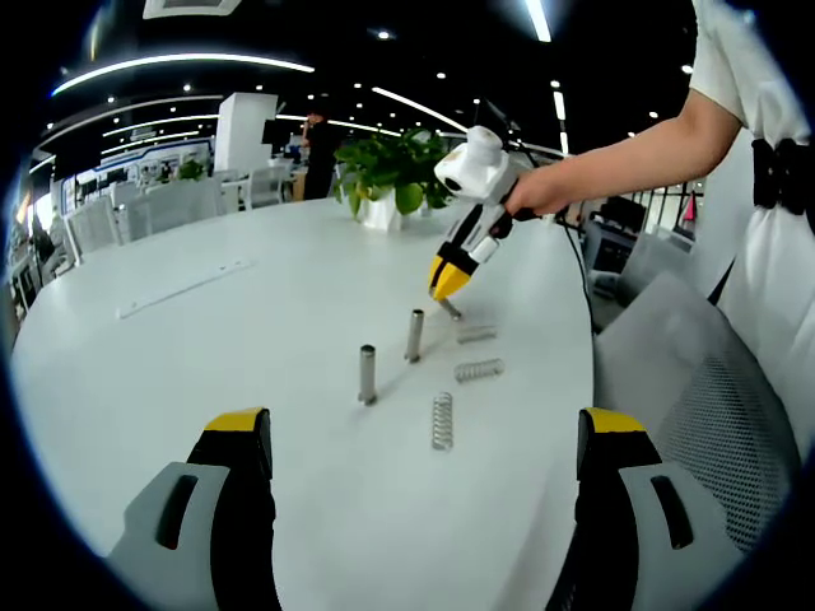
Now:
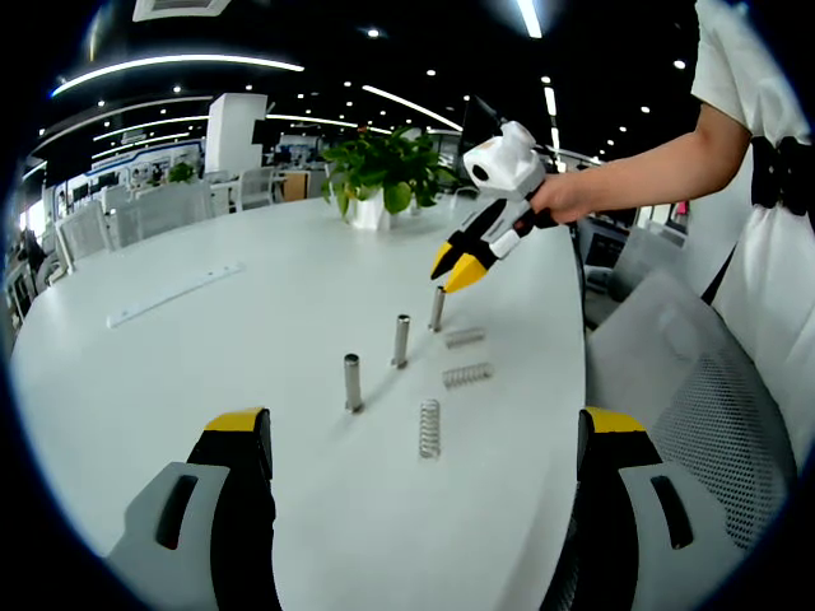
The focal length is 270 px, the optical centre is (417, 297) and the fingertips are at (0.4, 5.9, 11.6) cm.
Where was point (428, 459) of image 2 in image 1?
[440, 451]
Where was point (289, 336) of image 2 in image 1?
[302, 330]
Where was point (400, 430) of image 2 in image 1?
[413, 423]
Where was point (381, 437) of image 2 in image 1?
[393, 429]
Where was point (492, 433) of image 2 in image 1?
[502, 427]
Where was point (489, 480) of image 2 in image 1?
[499, 473]
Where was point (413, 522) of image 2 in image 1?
[424, 513]
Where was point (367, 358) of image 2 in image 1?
[383, 349]
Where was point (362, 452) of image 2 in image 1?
[374, 443]
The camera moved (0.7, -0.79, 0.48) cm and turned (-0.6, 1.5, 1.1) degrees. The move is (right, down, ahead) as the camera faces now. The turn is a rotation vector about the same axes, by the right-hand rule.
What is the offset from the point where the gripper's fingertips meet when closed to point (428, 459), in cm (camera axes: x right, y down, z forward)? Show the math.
Same point in image 1: (440, 451)
Lens distortion: too large to triangulate
Depth by eye ≈ 18.1 cm
Right of the camera ≈ 0.8 cm
Down from the camera ≈ 12.5 cm
From the fingertips = (right, down, depth) − fingertips = (0.8, 12.5, 18.1) − (0.4, 5.9, 11.6) = (0.4, 6.6, 6.5) cm
Between the fingers? no
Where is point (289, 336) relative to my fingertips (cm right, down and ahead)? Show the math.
Same point in image 1: (302, 330)
Lens distortion: small
With the camera's turn undone = (302, 330) rotated by (0.6, -1.5, -1.1) degrees = (294, 330)
Parallax in y = 330 − 336 = -6 px, too small to triangulate
Depth by eye ≈ 28.8 cm
Right of the camera ≈ -15.0 cm
Down from the camera ≈ 4.6 cm
From the fingertips = (right, down, depth) − fingertips = (-15.0, 4.6, 28.8) − (0.4, 5.9, 11.6) = (-15.4, -1.3, 17.2) cm
Between the fingers? no
